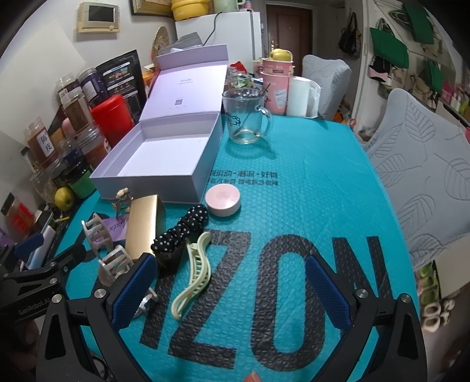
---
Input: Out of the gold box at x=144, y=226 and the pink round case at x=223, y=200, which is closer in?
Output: The gold box
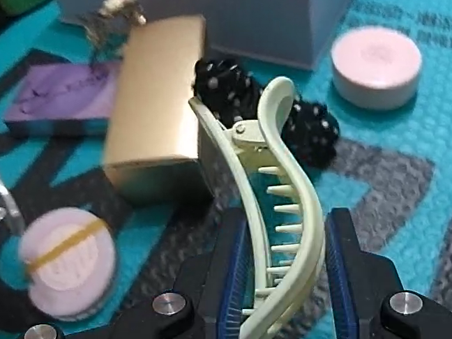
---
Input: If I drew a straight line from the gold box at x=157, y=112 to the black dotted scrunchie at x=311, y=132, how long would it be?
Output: 72 millimetres
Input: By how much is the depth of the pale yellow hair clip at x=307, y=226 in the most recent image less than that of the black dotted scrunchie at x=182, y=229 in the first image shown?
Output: 101 millimetres
